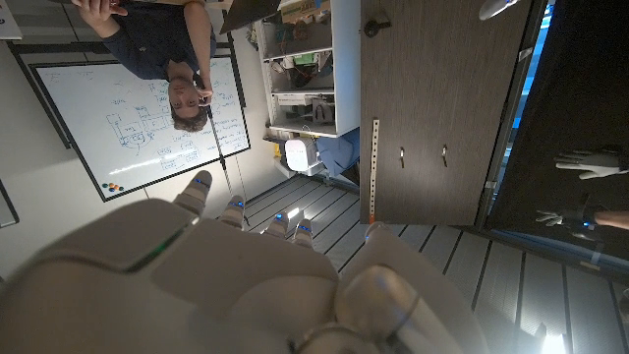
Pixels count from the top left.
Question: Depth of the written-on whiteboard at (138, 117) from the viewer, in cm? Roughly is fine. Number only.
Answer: 184

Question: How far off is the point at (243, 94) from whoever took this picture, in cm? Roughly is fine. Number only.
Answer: 222

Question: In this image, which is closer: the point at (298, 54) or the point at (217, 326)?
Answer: point at (217, 326)

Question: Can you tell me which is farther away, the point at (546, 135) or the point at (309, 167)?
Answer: point at (309, 167)

